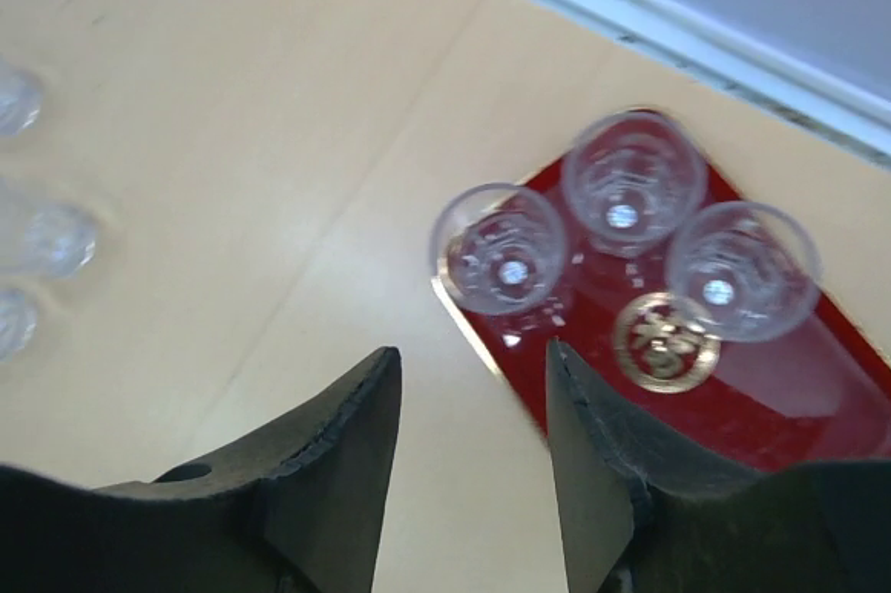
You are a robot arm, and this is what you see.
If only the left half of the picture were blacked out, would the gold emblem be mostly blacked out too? No
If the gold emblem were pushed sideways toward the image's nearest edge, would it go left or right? Right
